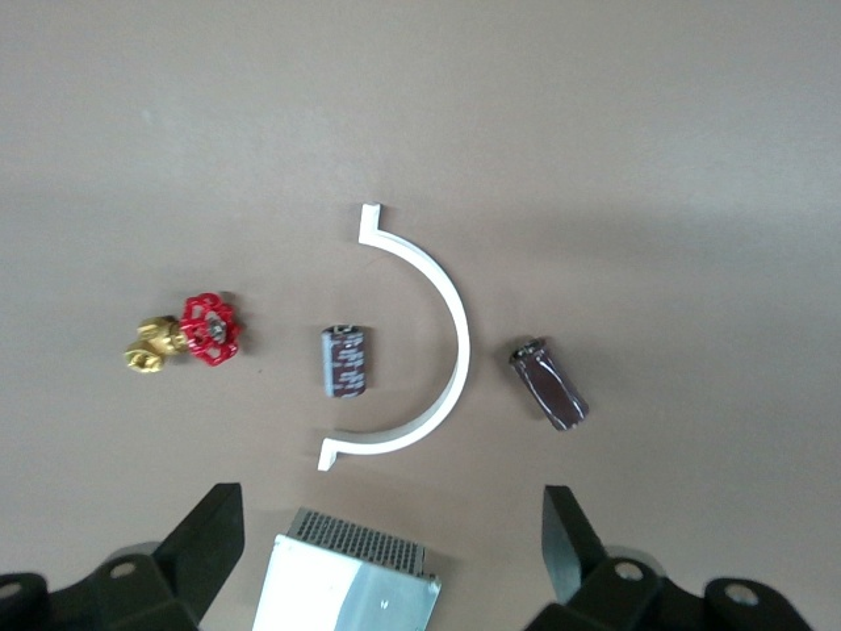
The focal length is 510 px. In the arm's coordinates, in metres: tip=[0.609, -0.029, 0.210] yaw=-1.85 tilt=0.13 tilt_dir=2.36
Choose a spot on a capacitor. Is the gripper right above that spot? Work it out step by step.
Capacitor: at (347, 359)
Going straight down, the gripper lands at: (429, 346)
Gap right in the image ≈ -0.056 m
Gap up in the image ≈ -0.004 m
Image right, in the arm's axes = (cos(yaw), sin(yaw)) = (cos(-1.85), sin(-1.85)) = (-0.276, -0.961)
Image up, in the arm's axes = (-sin(yaw), cos(yaw)) = (0.961, -0.276)
Move = gap right · image right + gap up · image up = -0.056 · (-0.276, -0.961) + (-0.004) · (0.961, -0.276) = (0.012, 0.055) m
New position = tip + move = (0.609, -0.029) + (0.012, 0.055) = (0.621, 0.026) m
Distance to move = √(0.012² + 0.055²) = 0.056 m
Lined up (within 0.02 m)? 0.056 ≥ 0.02, so no
